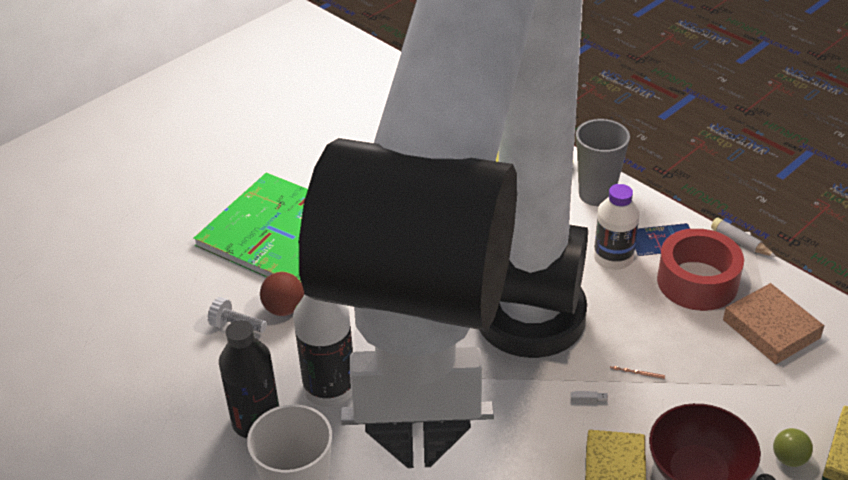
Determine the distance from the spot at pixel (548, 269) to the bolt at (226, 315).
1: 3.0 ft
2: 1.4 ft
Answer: 2
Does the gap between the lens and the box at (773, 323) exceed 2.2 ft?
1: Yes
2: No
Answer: 1
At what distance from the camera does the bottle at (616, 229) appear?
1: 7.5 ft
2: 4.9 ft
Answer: 2
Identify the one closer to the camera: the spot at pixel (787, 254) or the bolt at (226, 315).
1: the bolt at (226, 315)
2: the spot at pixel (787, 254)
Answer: 1
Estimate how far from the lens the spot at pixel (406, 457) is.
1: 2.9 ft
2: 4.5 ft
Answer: 1
